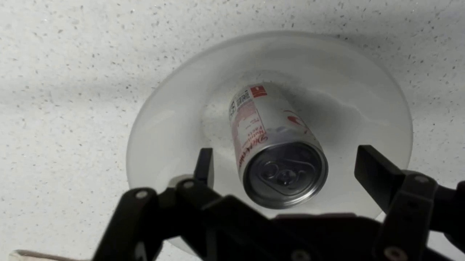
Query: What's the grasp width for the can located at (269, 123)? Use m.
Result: around 0.051 meters
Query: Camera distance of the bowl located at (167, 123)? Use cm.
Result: around 19.6 centimeters
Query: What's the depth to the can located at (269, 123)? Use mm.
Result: around 174 millimeters
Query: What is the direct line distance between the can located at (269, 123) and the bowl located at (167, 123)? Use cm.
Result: around 7.5 centimeters
